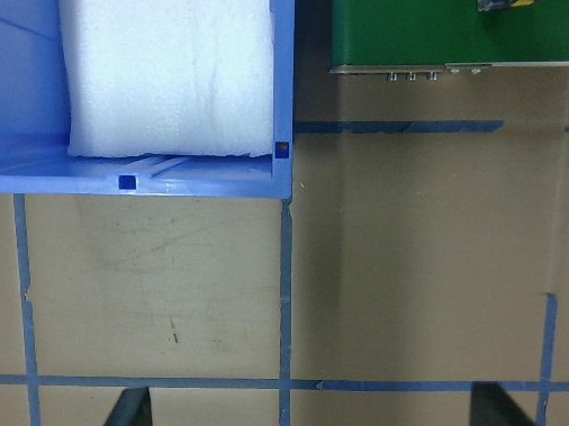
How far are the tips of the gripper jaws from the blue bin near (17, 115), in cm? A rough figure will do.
About 30 centimeters

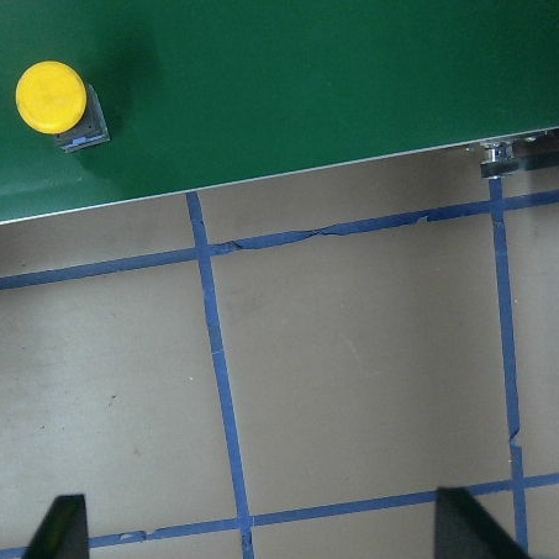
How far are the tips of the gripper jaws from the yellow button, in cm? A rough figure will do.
About 27 centimeters

